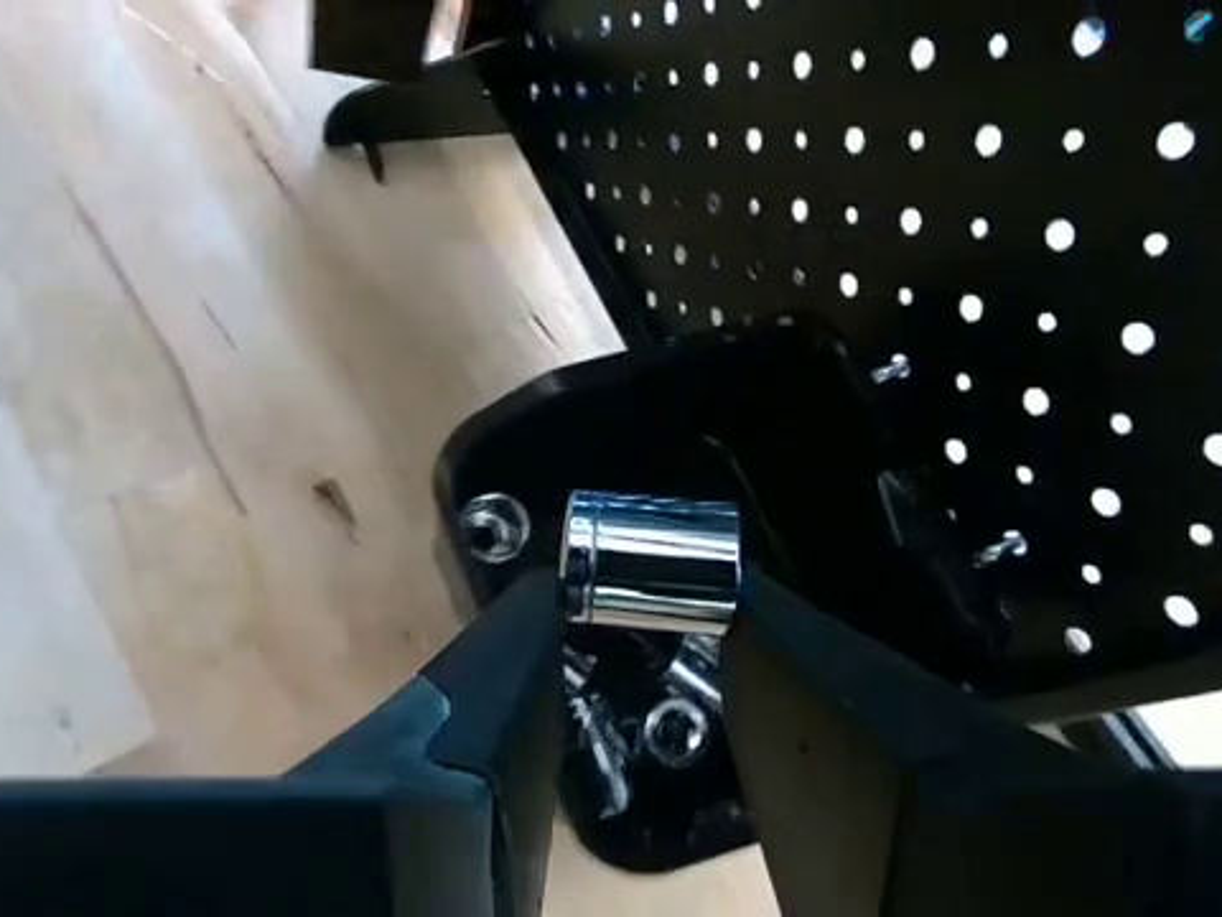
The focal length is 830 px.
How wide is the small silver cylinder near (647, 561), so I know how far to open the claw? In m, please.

~0.022 m.

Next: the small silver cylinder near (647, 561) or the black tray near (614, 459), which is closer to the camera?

The small silver cylinder.

